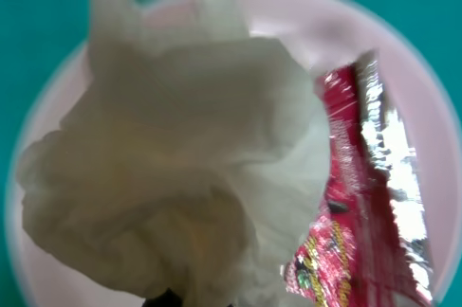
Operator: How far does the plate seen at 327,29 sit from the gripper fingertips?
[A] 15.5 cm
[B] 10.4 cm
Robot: B
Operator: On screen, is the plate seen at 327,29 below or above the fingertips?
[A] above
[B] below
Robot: A
